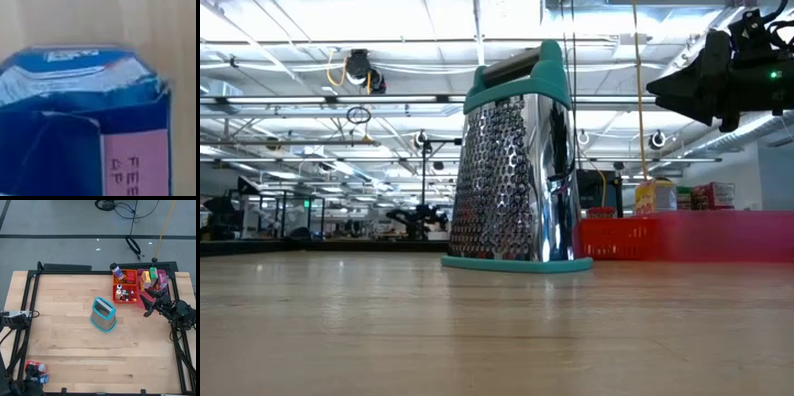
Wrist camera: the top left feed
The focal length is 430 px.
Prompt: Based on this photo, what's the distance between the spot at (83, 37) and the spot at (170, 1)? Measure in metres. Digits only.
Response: 0.041

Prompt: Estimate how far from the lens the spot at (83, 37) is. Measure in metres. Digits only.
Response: 0.193

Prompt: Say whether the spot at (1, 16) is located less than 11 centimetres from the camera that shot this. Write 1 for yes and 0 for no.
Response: 0

